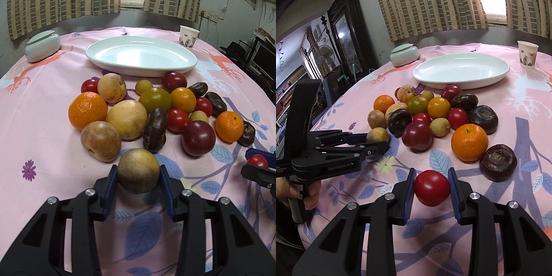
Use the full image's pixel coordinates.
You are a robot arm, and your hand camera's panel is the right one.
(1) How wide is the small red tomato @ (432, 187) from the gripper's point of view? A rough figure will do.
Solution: 3 centimetres.
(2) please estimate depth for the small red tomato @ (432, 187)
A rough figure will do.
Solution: 9 centimetres.
